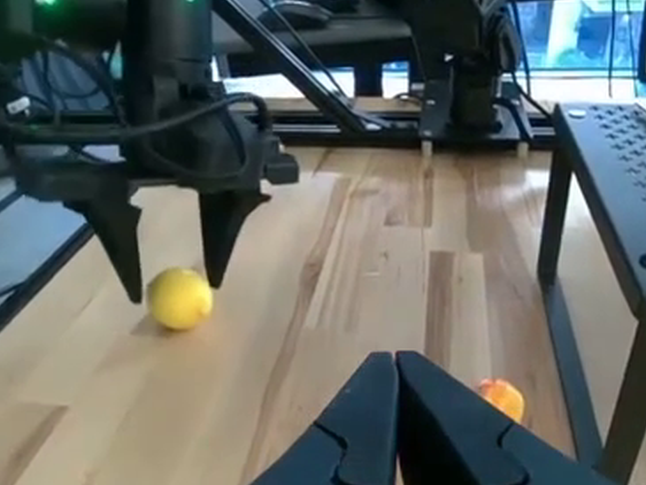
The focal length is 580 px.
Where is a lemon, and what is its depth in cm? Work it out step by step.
Pixel: (181, 298)
Edge pixels: (147, 299), (211, 299)
Apparent size = 211 - 147 = 64 px
True size ≈ 4.5 cm
Distance = focal length * true size / apparent size = 580 * 4.5 / 64 = 40.8 cm
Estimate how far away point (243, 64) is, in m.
0.908
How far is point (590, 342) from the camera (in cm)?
38.9
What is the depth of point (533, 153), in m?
0.647
